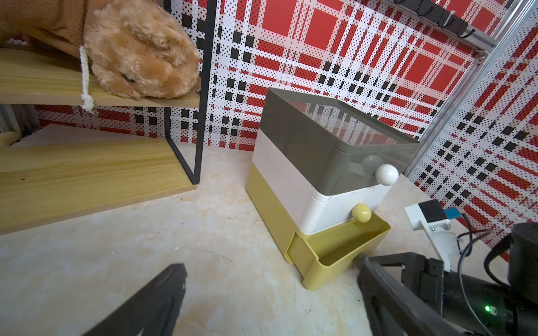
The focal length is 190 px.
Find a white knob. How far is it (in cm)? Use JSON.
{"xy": [387, 174], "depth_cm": 25.5}
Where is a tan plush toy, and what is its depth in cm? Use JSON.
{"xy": [143, 51], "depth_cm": 20.4}
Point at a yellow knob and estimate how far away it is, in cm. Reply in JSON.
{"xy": [361, 212], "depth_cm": 29.3}
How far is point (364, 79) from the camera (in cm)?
58.1
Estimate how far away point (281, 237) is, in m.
0.324
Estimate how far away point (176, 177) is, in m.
0.392
